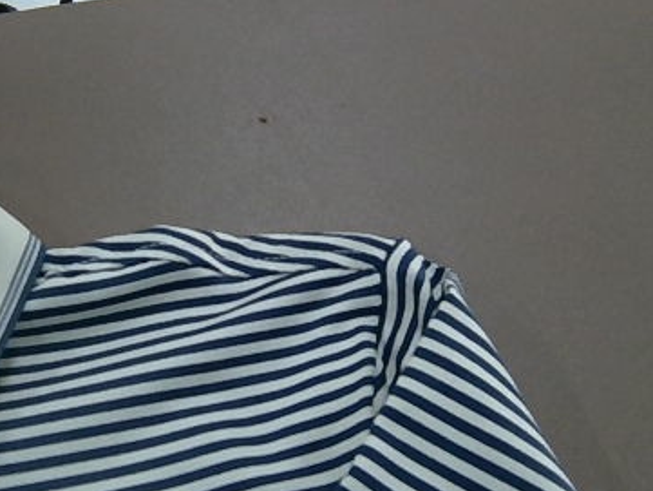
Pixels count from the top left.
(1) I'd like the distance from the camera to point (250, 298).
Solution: 255 millimetres
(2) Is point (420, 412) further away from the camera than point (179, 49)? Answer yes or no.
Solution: no
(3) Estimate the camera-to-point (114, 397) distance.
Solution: 228 millimetres
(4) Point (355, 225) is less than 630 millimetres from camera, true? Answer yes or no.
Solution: yes
